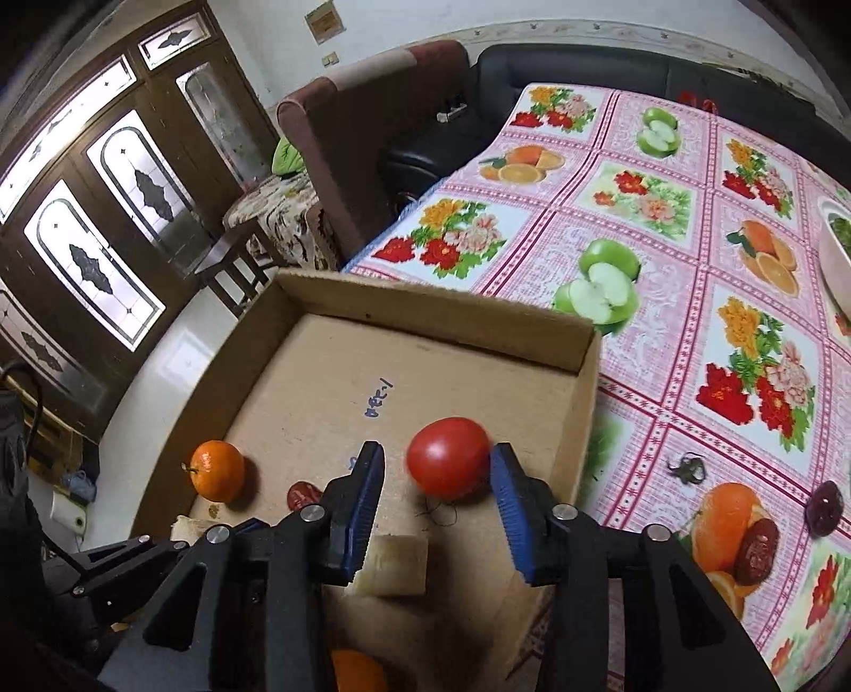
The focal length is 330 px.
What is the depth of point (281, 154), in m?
1.780
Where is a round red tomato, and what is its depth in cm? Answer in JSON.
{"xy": [448, 458], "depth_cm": 11.7}
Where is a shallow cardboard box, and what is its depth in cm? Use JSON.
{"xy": [436, 314], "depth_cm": 16.4}
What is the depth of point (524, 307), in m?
0.136
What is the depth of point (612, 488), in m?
0.122
